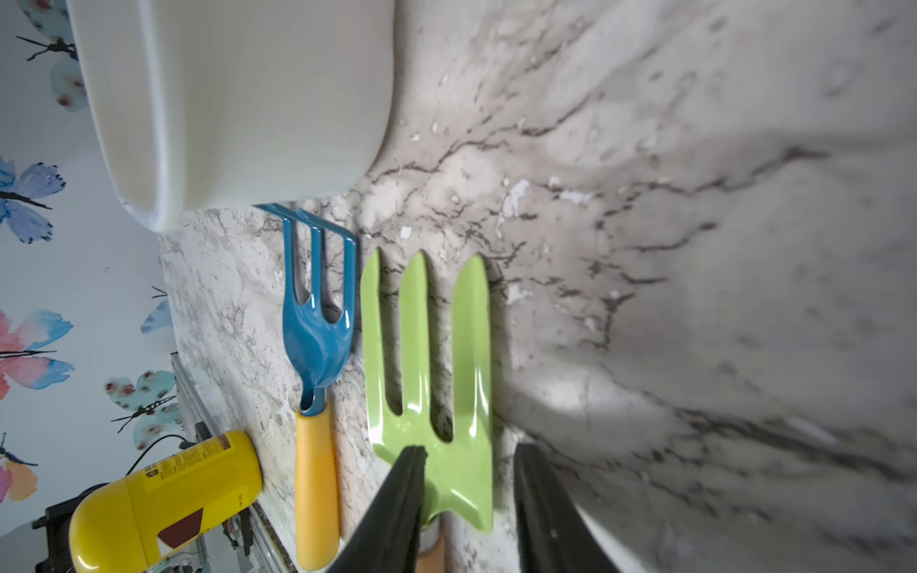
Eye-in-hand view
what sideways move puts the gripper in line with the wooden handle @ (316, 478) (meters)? Left by 0.08m
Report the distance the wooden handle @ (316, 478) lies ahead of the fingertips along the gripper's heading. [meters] Roughly 0.06m
